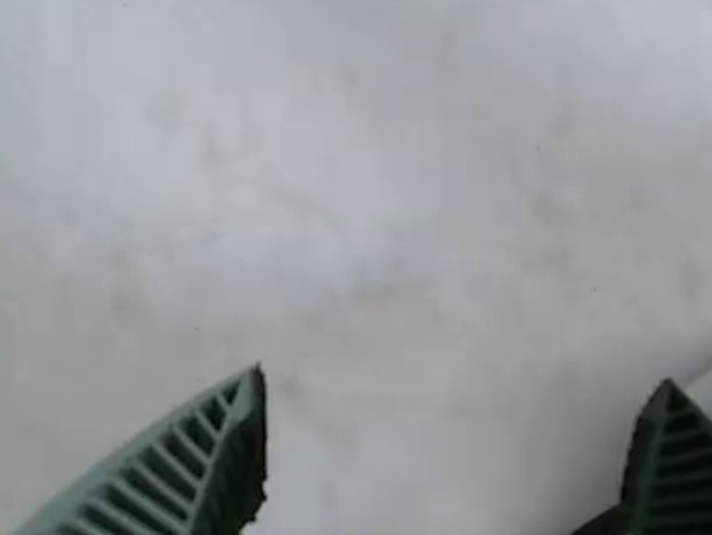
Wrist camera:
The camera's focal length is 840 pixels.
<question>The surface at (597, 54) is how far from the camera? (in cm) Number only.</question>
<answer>18.0</answer>
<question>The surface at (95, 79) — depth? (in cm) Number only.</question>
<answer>18.1</answer>
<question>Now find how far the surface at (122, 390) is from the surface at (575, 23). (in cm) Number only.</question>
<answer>12.2</answer>
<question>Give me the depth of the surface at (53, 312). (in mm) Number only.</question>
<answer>173</answer>
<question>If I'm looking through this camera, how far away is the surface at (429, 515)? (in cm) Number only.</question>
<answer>16.6</answer>
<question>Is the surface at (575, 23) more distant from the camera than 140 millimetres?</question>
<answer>yes</answer>
